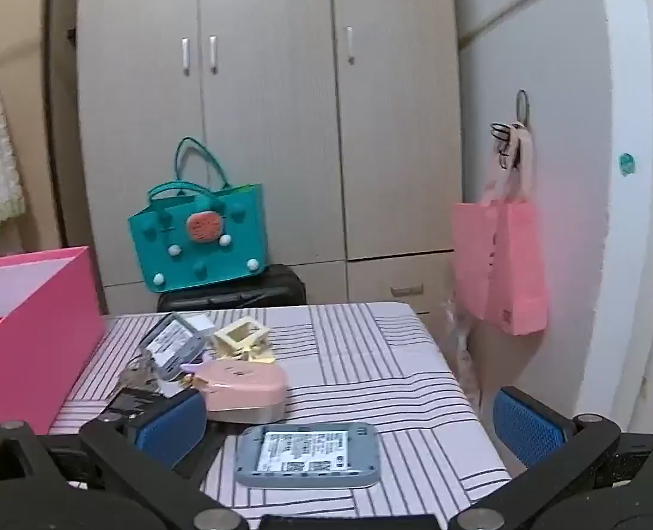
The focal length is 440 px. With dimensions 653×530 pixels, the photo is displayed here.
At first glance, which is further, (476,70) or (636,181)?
(476,70)

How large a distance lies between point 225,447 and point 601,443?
28.5 centimetres

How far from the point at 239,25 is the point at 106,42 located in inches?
14.68

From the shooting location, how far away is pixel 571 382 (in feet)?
2.412

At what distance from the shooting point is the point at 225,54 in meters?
1.074

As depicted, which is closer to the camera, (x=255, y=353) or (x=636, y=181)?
(x=255, y=353)

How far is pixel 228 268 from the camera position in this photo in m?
1.048

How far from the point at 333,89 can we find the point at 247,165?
1.002 ft

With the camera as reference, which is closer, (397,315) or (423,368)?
(423,368)

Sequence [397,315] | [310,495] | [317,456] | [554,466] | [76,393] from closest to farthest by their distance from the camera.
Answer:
[554,466]
[310,495]
[317,456]
[76,393]
[397,315]

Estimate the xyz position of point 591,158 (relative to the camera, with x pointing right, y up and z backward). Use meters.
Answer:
(0.446, 0.189, -0.649)

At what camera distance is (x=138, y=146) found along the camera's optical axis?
3.614ft

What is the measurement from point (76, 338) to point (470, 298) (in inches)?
34.10

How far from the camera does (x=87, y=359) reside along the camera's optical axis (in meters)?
0.426

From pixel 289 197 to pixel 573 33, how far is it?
0.814 metres

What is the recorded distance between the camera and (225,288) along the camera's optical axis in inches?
41.36

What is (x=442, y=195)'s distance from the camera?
1.263 m

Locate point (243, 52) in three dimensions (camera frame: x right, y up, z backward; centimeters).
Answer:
(-22.5, 56.6, -107.9)

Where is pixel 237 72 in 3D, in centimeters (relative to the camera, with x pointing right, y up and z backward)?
(-23.9, 51.2, -109.1)

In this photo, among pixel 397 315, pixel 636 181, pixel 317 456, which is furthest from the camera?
pixel 636 181

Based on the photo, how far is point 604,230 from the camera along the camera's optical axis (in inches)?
24.78

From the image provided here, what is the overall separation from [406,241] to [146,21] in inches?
38.48

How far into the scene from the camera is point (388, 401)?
0.357 meters
